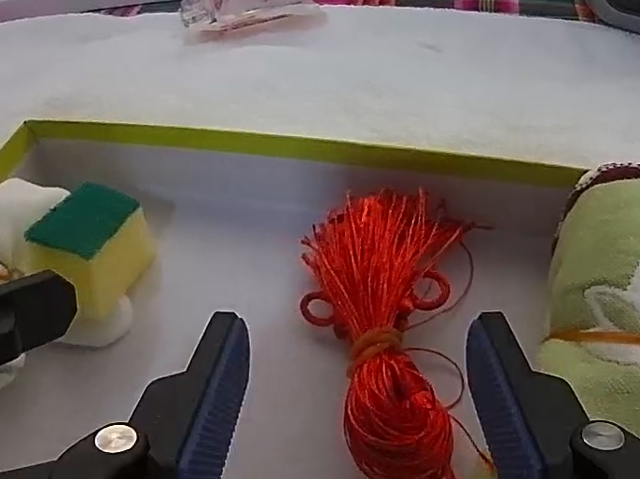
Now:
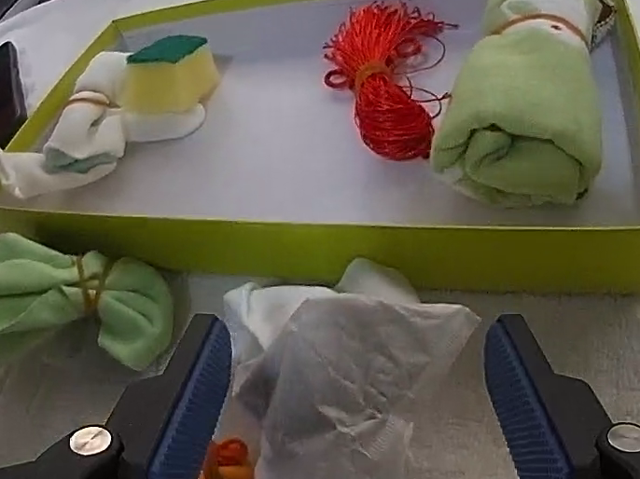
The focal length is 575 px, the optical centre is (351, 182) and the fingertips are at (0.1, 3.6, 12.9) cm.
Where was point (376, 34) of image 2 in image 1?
[384, 267]
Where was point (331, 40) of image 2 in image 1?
[315, 235]
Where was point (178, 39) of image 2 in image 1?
[102, 200]
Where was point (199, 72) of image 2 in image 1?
[126, 255]
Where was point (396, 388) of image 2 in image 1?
out of view
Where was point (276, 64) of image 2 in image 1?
[234, 229]
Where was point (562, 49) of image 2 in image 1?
out of view
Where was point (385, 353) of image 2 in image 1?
out of view
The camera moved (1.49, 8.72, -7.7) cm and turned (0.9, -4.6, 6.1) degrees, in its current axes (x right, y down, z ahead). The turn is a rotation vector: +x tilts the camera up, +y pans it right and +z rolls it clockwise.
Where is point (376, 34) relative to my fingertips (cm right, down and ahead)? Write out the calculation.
In image 1: (384, 267)
Lens distortion: small
Corrected for the turn = (384, 267) rotated by (-0.9, 4.6, -6.1) degrees = (440, 270)
Disparity in y = 270 - 34 = 236 px
Pixels from centre = 270 - 182 = 88 px
Depth = (focal length * move down - pixels from centre * move ahead) / disparity = (575 * 8.72 - 88 * (-7.7)) / 236 = (5014 - (-677.6)) / 236 = 5691.6 / 236 = 24.1 cm
Right of the camera = (x - centre x) * depth / focal length = (376 - 351) * 24.1 / 575 = 1.0 cm
Down from the camera = (y - centre y) * depth / focal length = (34 - 182) * 24.1 / 575 = -6.2 cm
Offset = (right, down, depth) - fingertips = (1.0, -6.2, 24.1) - (0.1, 3.6, 12.9) = (0.9, -9.8, 11.2) cm
Between the fingers? no
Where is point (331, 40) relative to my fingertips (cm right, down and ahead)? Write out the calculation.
In image 1: (315, 235)
Lens distortion: small
Corrected for the turn = (315, 235) rotated by (-0.9, 4.6, -6.1) degrees = (367, 245)
Disparity in y = 245 - 40 = 205 px
Pixels from centre = 245 - 182 = 63 px
Depth = (focal length * move down - pixels from centre * move ahead) / disparity = (575 * 8.72 - 63 * (-7.7)) / 205 = (5014 - (-485.1)) / 205 = 5499.1 / 205 = 26.8 cm
Right of the camera ~ -1.0 cm
Down from the camera ~ -6.8 cm
Offset = (right, down, depth) - fingertips = (-1.0, -6.8, 26.8) - (0.1, 3.6, 12.9) = (-1.1, -10.4, 13.9) cm
Between the fingers? no
